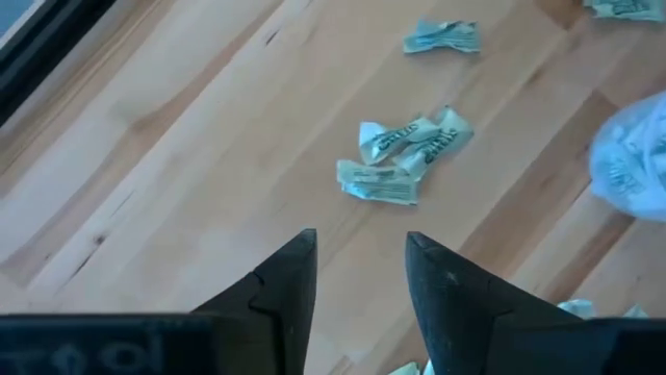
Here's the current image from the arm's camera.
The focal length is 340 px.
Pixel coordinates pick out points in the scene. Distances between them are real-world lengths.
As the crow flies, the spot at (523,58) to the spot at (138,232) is 13 inches.
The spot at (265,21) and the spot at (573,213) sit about 11 inches from each other.
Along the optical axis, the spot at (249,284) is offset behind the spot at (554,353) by 1 inch.
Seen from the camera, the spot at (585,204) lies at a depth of 10 inches.
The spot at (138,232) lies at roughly 10 inches from the camera.
